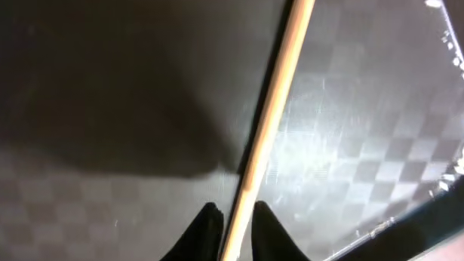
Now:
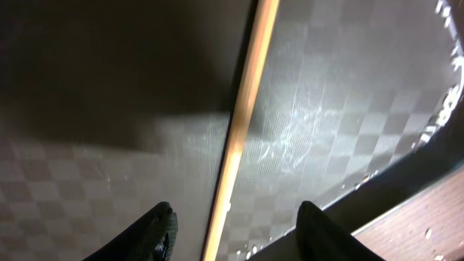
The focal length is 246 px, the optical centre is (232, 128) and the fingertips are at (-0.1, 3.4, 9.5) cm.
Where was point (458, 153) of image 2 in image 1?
out of view
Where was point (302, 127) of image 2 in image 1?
[316, 175]
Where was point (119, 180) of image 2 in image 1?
[127, 224]
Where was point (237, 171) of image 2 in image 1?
[250, 215]
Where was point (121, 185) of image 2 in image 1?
[129, 229]
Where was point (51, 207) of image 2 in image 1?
[54, 250]
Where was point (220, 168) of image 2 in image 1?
[232, 214]
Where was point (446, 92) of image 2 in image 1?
out of view
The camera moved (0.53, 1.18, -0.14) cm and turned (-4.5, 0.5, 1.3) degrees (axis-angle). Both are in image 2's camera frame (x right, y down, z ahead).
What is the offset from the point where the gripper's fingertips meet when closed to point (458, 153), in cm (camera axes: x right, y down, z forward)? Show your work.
Match in image 1: out of view, so can't triangulate
Estimated depth: about 12.6 cm
Right of the camera = (x - centre x) * depth / focal length = (458 - 232) * 12.6 / 246 = 11.6 cm
Down from the camera = (y - centre y) * depth / focal length = (153 - 128) * 12.6 / 246 = 1.3 cm
Offset = (right, down, depth) - fingertips = (11.6, 1.3, 12.6) - (-0.1, 3.4, 9.5) = (11.7, -2.1, 3.1) cm
Would closing now pinch that exact spot? no
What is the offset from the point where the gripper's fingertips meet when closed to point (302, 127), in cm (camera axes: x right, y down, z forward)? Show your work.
Match in image 1: (316, 175)
Lens distortion: small
With the camera's turn undone = (316, 175) rotated by (4.5, -0.5, -1.3) degrees = (313, 153)
Shift in y = 153 - 127 = 26 px
Pixels from centre = 153 - 128 = 25 px
Depth = (focal length * move down - pixels from centre * move ahead) / shift = (246 * 1.18 - 25 * (-0.14)) / 26 = (290.28 - (-3.5)) / 26 = 293.78 / 26 = 11.3 cm
Right of the camera = (x - centre x) * depth / focal length = (302 - 232) * 11.3 / 246 = 3.2 cm
Down from the camera = (y - centre y) * depth / focal length = (127 - 128) * 11.3 / 246 = 0.0 cm
Offset = (right, down, depth) - fingertips = (3.2, 0.0, 11.3) - (-0.1, 3.4, 9.5) = (3.3, -3.4, 1.8) cm
Would closing now pinch that exact spot? no
